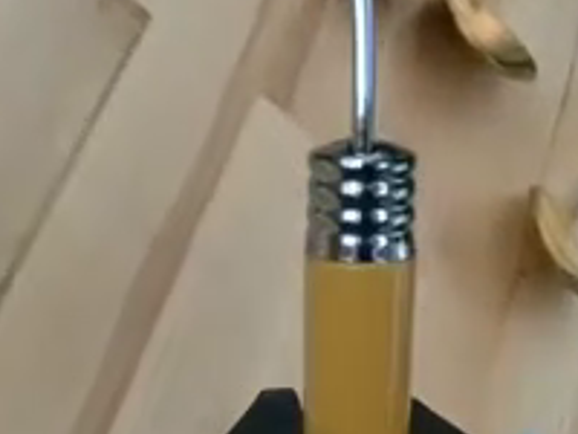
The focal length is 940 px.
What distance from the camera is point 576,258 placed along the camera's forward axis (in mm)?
378

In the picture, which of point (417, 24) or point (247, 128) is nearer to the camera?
point (247, 128)

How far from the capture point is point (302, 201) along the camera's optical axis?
32.0 centimetres

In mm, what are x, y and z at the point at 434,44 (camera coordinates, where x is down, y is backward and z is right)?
(-69, -383, 58)

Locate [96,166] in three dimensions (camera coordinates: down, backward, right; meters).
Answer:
(-0.015, -0.276, -0.057)

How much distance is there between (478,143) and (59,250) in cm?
19.0

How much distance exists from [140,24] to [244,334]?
0.10m

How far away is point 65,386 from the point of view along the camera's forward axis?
0.823 feet

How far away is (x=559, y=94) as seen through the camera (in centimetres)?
42.7

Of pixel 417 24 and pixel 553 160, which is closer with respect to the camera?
pixel 417 24

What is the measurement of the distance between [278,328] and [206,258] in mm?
33

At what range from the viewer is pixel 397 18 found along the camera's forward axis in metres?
0.37

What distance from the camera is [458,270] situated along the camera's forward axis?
14.01 inches

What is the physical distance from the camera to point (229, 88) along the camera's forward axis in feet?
1.03

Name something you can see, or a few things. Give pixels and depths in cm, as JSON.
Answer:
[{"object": "orange-handled spoon", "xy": [354, 290], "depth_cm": 8.1}]

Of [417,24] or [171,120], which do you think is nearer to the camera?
[171,120]

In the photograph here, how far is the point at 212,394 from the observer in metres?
0.28

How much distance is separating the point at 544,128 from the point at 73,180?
0.740ft
